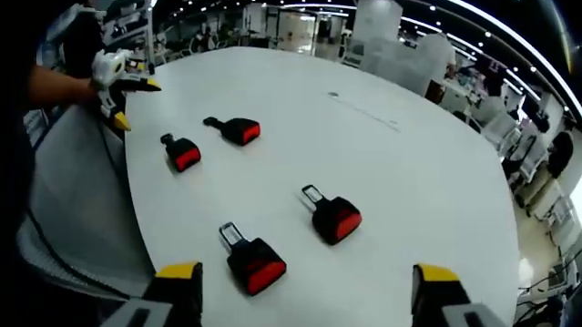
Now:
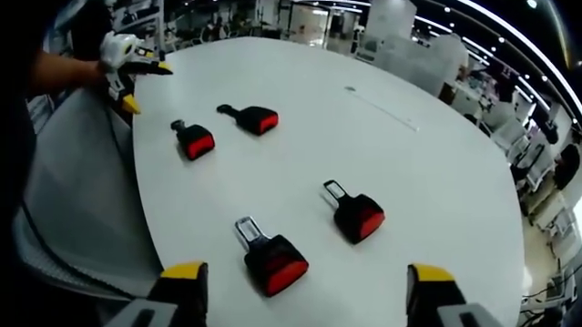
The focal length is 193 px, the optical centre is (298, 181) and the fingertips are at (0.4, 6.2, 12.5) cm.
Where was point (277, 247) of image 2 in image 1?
[256, 249]
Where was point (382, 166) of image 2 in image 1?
[363, 168]
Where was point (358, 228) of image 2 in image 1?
[334, 229]
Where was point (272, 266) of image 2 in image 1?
[253, 267]
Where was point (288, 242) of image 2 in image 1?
[266, 245]
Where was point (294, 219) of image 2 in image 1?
[274, 223]
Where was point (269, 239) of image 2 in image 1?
[249, 242]
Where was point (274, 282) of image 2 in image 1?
[254, 282]
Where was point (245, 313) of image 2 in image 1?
[231, 313]
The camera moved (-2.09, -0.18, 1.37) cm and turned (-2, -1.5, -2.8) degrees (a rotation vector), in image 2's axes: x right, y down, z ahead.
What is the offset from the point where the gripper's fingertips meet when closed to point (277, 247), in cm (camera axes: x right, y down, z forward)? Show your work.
Match in image 1: (256, 249)
Lens distortion: too large to triangulate
Depth by eye: about 17.2 cm
Right of the camera: about -2.0 cm
Down from the camera: about 6.1 cm
From the fingertips = (right, down, depth) - fingertips = (-2.0, 6.1, 17.2) - (0.4, 6.2, 12.5) = (-2.4, -0.1, 4.7) cm
Is that point where the fingertips would close? no
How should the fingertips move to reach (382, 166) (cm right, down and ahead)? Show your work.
Match in image 1: (363, 168)
Lens distortion: too large to triangulate
Depth by eye: about 30.7 cm
Right of the camera: about 14.5 cm
Down from the camera: about -2.7 cm
From the fingertips = (right, down, depth) - fingertips = (14.5, -2.7, 30.7) - (0.4, 6.2, 12.5) = (14.1, -8.9, 18.2) cm
Is that point where the fingertips would close? no
